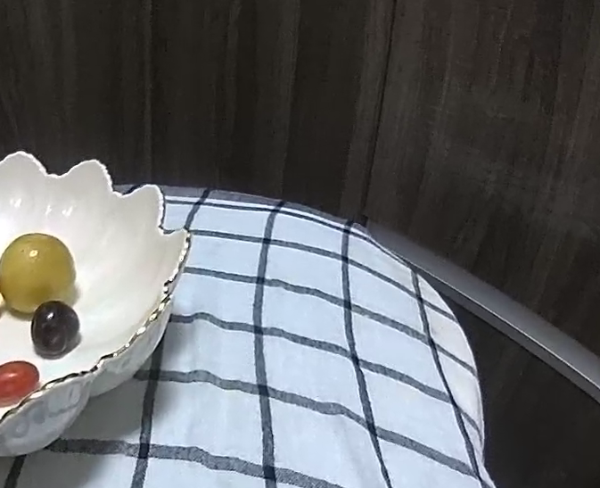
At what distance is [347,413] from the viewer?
0.867 ft

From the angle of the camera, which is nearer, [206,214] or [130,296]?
[130,296]

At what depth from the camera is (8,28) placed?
577 mm

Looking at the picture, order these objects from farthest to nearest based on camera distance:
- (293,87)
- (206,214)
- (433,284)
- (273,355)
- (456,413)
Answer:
(293,87), (433,284), (206,214), (273,355), (456,413)

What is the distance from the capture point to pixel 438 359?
1.053ft

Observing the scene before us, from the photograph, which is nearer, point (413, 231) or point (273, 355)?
point (273, 355)

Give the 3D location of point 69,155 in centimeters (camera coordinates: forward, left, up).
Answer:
(71.7, 30.8, 13.5)

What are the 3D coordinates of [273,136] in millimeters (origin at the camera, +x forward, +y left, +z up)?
(655, 27, 130)

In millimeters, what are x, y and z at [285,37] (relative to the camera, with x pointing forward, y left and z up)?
(596, 4, 235)

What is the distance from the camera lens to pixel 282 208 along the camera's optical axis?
0.469 m

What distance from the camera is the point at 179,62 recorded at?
72.0cm

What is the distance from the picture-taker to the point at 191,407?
25.5 cm

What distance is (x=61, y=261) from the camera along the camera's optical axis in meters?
0.288

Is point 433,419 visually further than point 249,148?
No

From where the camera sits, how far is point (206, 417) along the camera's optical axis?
25.1 centimetres

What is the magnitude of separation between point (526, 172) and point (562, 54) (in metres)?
0.114

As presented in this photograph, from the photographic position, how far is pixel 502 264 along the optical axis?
506mm

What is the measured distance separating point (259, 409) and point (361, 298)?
126mm

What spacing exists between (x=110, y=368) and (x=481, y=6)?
0.436 m

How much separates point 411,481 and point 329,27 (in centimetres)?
46.6

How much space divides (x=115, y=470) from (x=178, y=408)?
0.158 feet

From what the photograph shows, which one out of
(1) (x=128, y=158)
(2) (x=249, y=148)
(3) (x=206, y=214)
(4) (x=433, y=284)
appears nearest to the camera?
(3) (x=206, y=214)

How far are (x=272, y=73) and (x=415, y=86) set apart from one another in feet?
0.595
